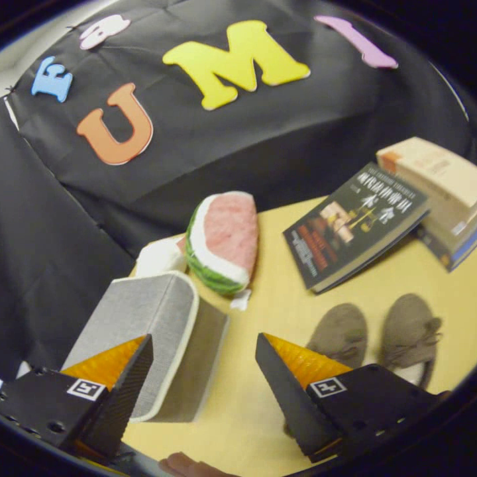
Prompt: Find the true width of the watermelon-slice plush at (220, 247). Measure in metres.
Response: 0.142 m

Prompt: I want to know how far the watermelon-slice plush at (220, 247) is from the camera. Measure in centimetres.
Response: 39.3 cm

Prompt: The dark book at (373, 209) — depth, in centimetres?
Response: 27.8 cm

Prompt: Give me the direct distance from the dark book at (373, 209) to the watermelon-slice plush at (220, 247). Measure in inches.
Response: 11.4 in

